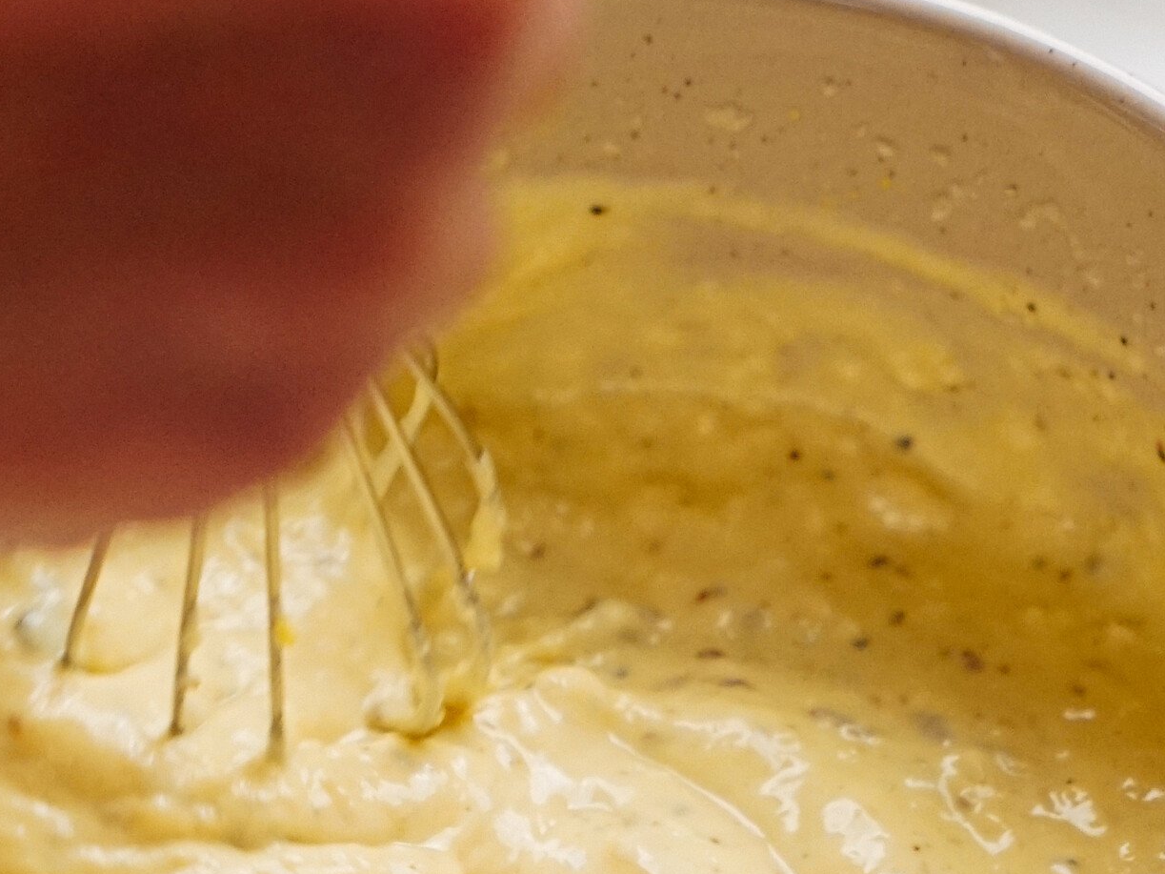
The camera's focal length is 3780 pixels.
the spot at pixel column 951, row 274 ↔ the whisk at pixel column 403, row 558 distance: 73 millimeters
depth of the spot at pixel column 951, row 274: 439 millimeters
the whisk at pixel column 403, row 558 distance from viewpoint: 452 millimeters
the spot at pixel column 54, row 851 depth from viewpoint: 406 millimeters
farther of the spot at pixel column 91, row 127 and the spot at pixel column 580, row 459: the spot at pixel column 580, row 459
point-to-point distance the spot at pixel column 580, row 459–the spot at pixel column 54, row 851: 92 millimeters
